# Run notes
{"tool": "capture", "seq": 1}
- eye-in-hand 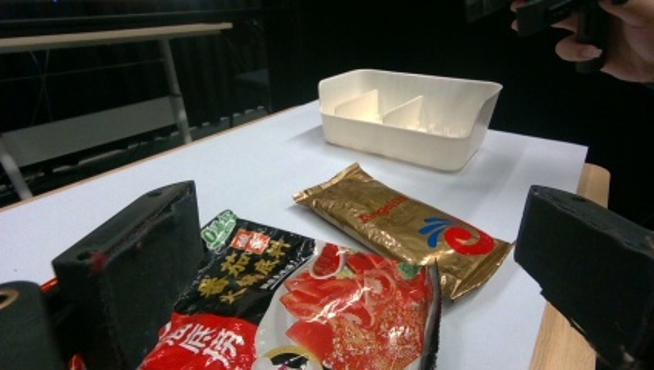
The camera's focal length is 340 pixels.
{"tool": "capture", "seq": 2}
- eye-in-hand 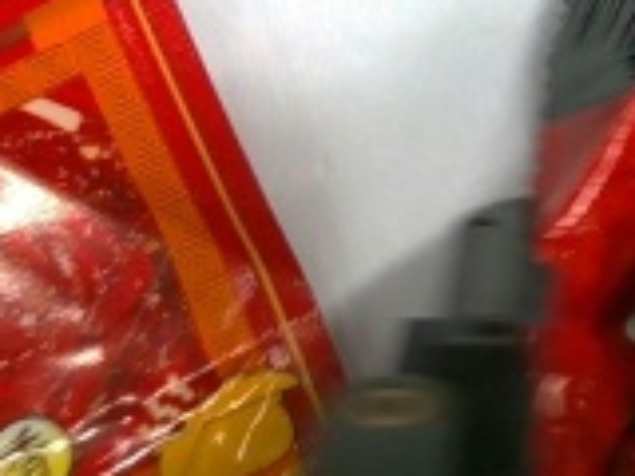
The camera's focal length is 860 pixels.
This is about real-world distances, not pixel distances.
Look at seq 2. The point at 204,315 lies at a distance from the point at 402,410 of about 43 mm.
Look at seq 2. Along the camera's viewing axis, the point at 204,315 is 106 mm out.
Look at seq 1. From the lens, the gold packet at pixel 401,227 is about 297 mm away.
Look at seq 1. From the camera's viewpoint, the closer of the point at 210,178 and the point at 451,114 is the point at 210,178.
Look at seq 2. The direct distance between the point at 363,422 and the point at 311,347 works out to 37 mm.
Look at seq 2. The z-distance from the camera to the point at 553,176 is 85 mm.
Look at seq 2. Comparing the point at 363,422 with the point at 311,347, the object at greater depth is the point at 311,347.
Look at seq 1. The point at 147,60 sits 1773 mm from the camera.
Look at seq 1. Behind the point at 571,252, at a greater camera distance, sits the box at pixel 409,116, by 445 mm.
